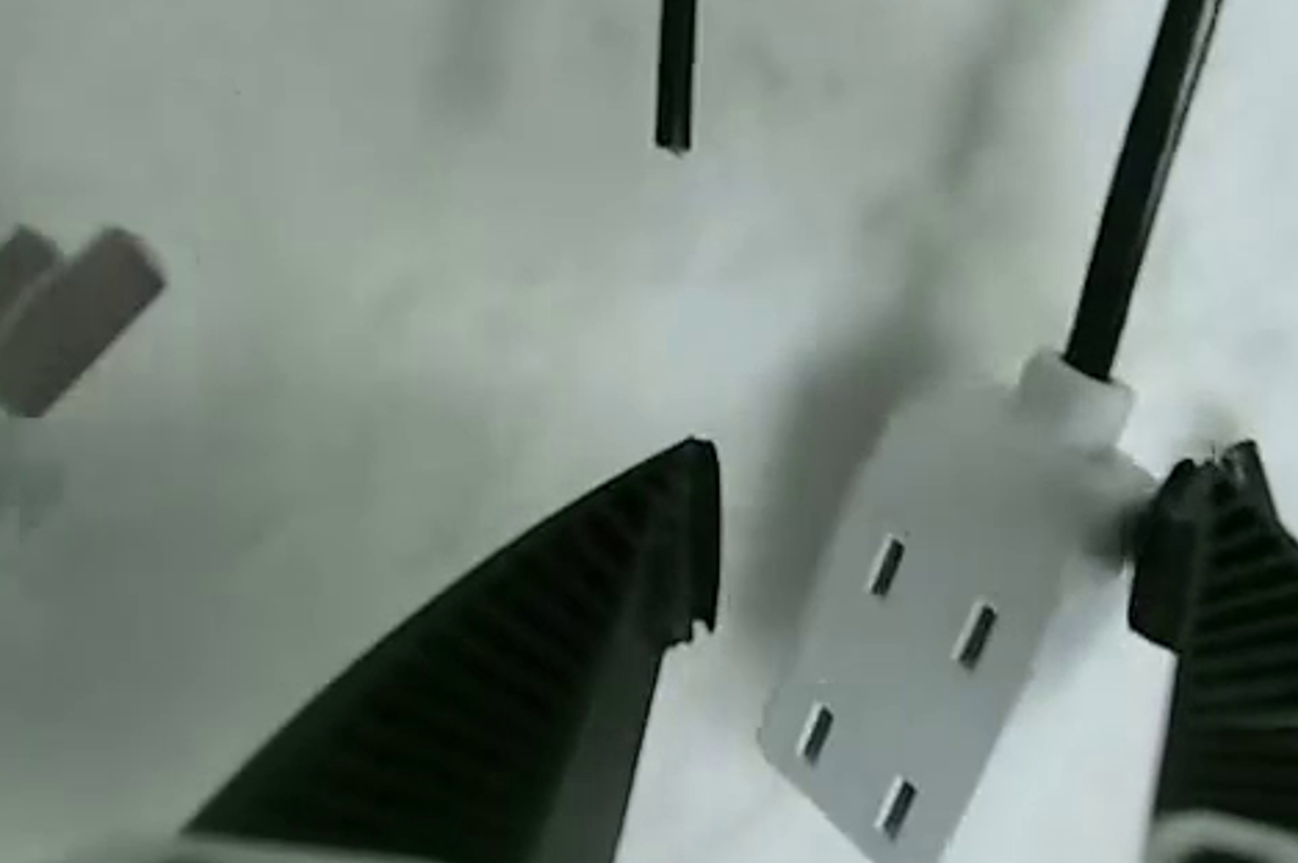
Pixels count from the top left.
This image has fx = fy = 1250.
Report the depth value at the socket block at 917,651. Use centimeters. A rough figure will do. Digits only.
15
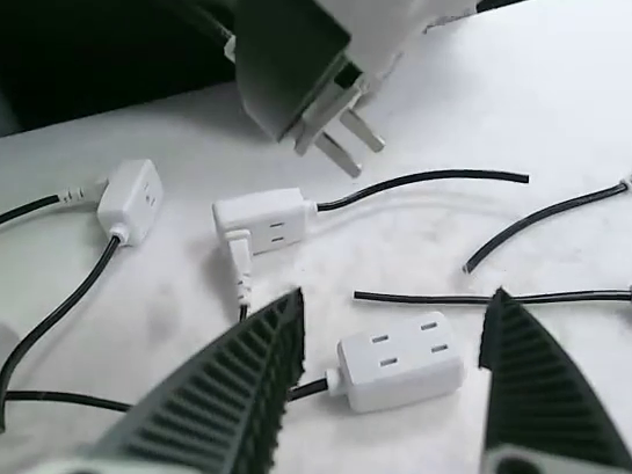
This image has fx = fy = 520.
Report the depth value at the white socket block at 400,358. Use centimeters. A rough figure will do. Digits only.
20
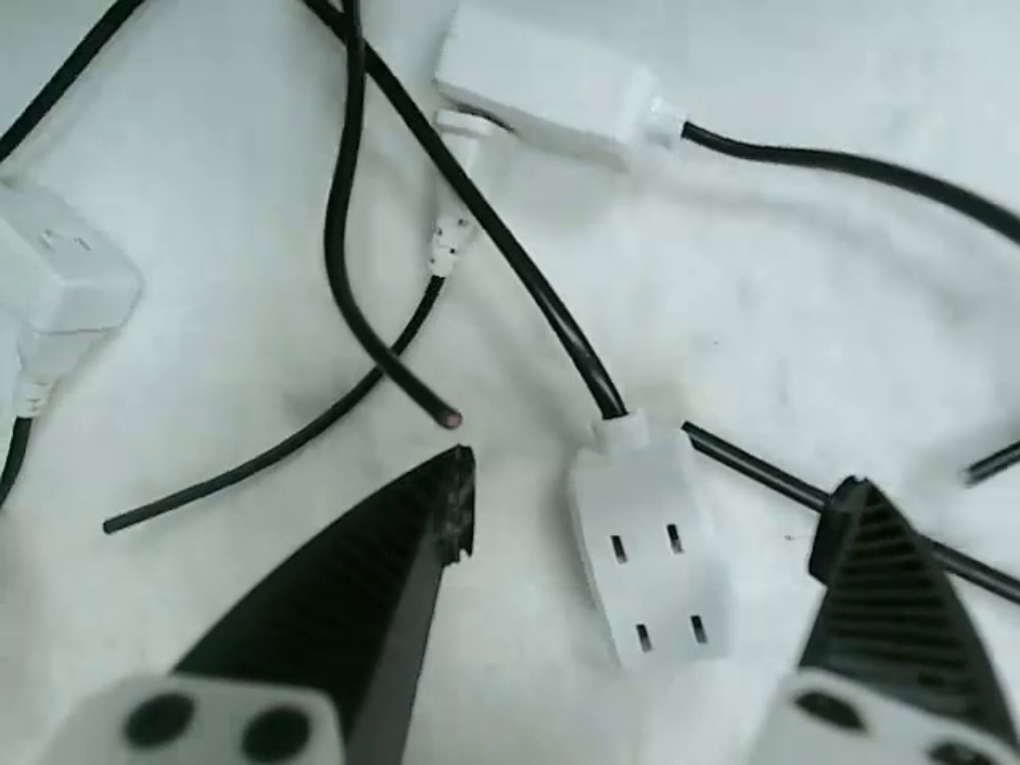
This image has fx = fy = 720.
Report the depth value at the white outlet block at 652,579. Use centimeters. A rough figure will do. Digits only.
16
